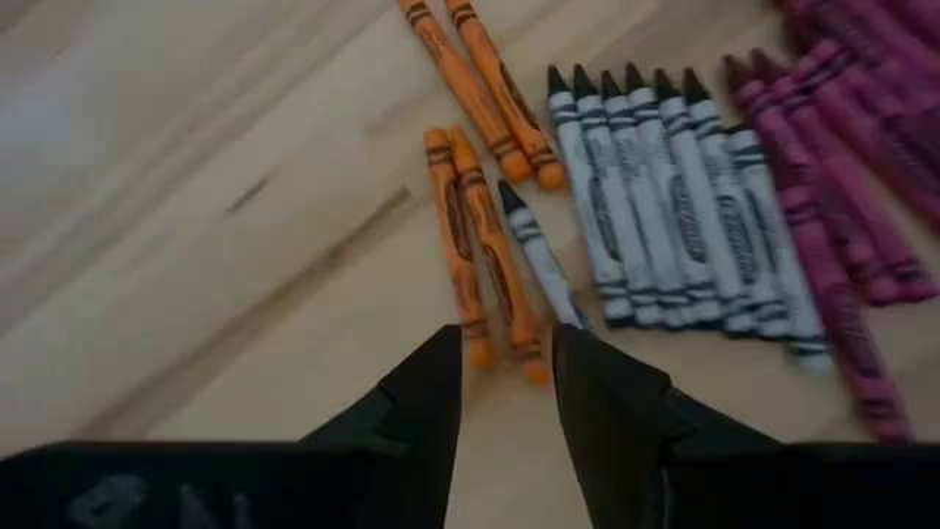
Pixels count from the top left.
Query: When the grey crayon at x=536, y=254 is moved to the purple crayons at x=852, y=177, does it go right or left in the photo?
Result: right
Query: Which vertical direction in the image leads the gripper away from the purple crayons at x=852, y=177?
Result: down
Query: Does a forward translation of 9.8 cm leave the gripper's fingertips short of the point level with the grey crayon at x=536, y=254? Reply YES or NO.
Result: NO
